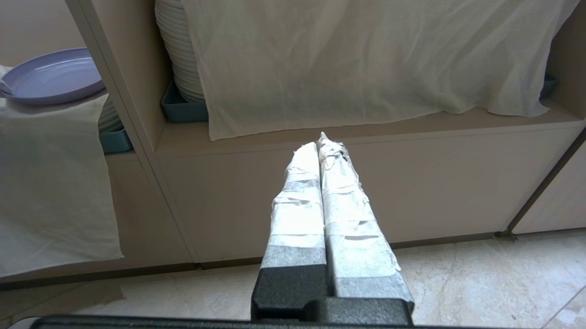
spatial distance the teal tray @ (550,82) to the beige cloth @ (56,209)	37.9 inches
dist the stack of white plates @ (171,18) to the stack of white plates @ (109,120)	7.6 inches
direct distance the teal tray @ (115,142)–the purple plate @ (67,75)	7.7 inches
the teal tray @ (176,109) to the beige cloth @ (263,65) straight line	7.1 inches
